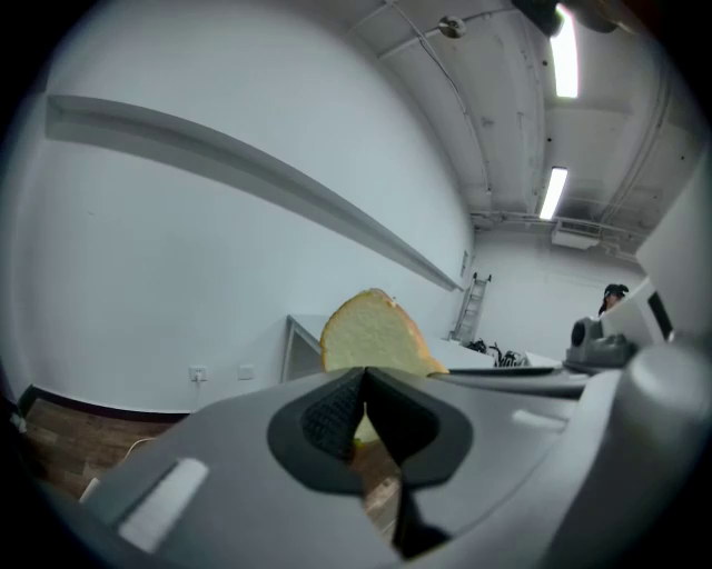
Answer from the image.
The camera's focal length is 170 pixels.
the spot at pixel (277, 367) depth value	915 millimetres.
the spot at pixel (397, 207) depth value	1251 millimetres.
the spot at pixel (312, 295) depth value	1025 millimetres.
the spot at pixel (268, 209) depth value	752 millimetres.
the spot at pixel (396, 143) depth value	1127 millimetres.
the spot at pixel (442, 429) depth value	40 millimetres.
